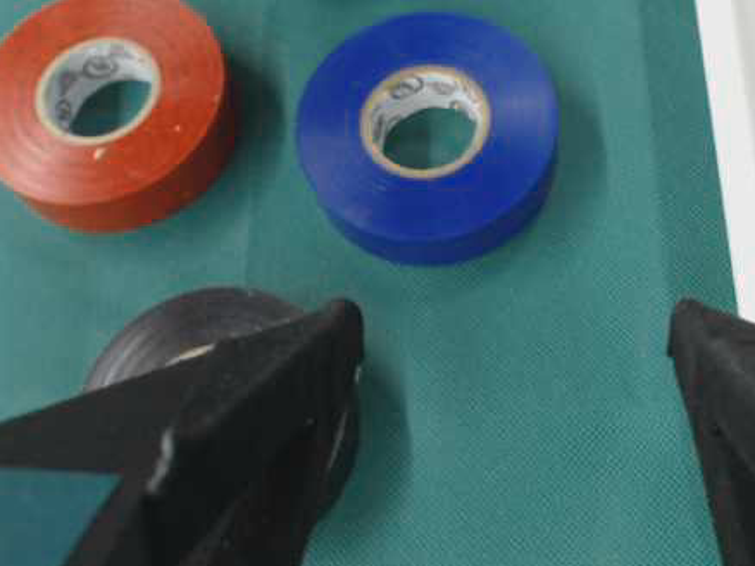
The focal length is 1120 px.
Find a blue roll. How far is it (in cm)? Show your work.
Location: (405, 66)
Endpoints: (299, 138), (557, 138)
Size in the image = 557 - 299 = 258 px
Actual size ~ 7.3 cm
Distance = focal length * actual size / size in the image = 1120 * 7.3 / 258 = 31.7 cm
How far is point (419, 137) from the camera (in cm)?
33.6
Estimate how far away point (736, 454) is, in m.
0.130
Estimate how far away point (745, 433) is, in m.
0.119
